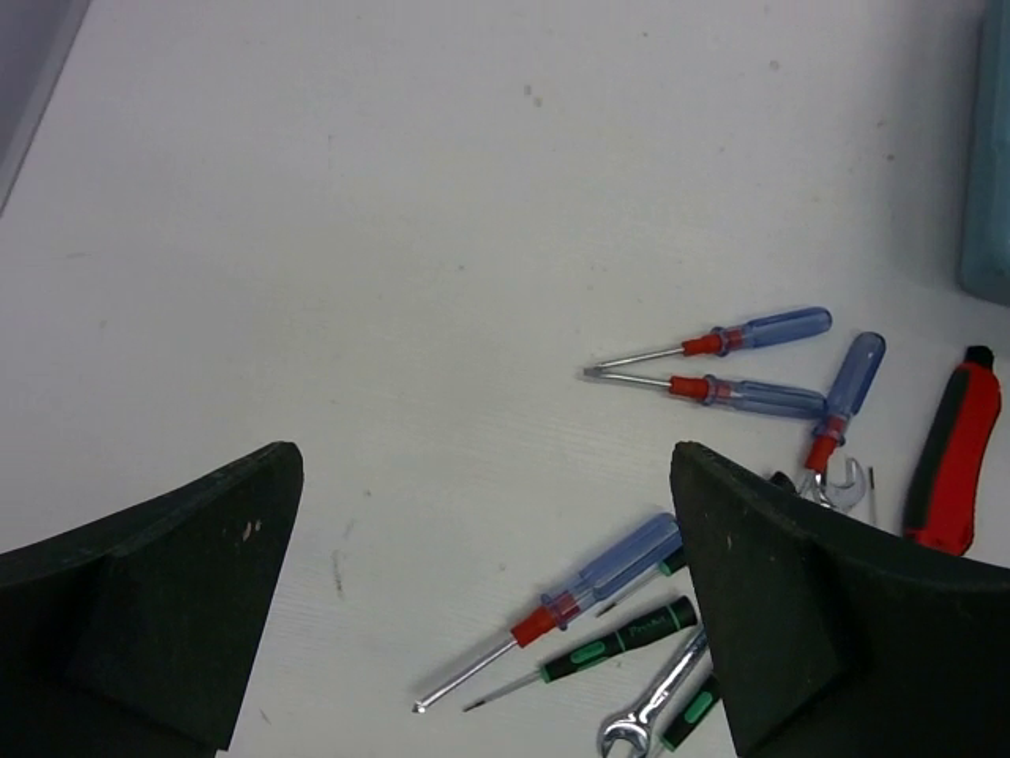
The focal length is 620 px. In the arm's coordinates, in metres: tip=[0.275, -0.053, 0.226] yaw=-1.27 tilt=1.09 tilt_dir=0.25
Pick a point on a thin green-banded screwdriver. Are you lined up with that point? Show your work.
Thin green-banded screwdriver: at (674, 616)
Where the gripper would land, going straight down: (463, 489)
Error right in the picture ~ 0.123 m
Error up in the picture ~ -0.075 m
Picture right, in the arm's axes = (cos(yaw), sin(yaw)) = (cos(-1.27), sin(-1.27)) = (0.296, -0.955)
Picture up, in the arm's axes = (-sin(yaw), cos(yaw)) = (0.955, 0.296)
Move = error right * picture right + error up * picture up = 0.123 * (0.296, -0.955) + (-0.075) * (0.955, 0.296) = (-0.035, -0.140) m
New position = tip + move = (0.275, -0.053) + (-0.035, -0.140) = (0.240, -0.193) m
Length of the move = sqrt((-0.035)**2 + (-0.140)**2) = 0.144 m
Lined up (within 0.02 m)? 0.144 >= 0.02, so no
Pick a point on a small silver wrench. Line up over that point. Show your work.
Small silver wrench: at (633, 725)
Where the gripper would land, going straight down: (463, 489)
Error right in the picture ~ 0.100 m
Error up in the picture ~ -0.138 m
Picture right, in the arm's axes = (cos(yaw), sin(yaw)) = (cos(-1.27), sin(-1.27)) = (0.296, -0.955)
Picture up, in the arm's axes = (-sin(yaw), cos(yaw)) = (0.955, 0.296)
Move = error right * picture right + error up * picture up = 0.100 * (0.296, -0.955) + (-0.138) * (0.955, 0.296) = (-0.102, -0.136) m
New position = tip + move = (0.275, -0.053) + (-0.102, -0.136) = (0.173, -0.189) m
Length of the move = sqrt((-0.102)**2 + (-0.136)**2) = 0.170 m
Lined up before moving (within 0.02 m)? 0.170 >= 0.02, so no
